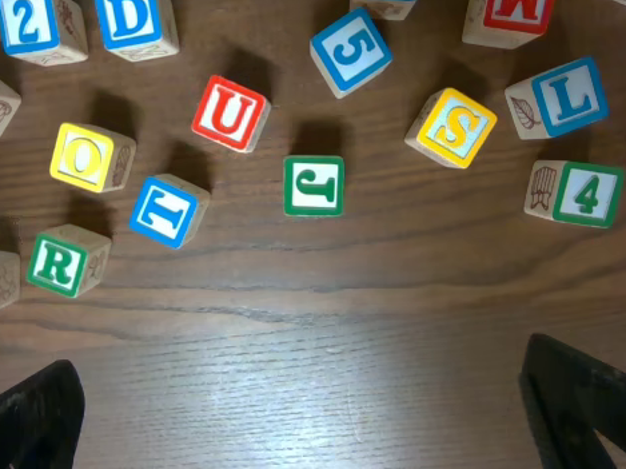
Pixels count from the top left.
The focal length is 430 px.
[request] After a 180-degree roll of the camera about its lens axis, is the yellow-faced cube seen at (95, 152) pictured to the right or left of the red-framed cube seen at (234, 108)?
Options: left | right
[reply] right
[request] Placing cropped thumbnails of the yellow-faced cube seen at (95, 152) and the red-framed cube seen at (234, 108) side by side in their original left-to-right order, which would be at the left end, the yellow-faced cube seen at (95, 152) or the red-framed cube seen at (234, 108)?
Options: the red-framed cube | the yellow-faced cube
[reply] the yellow-faced cube
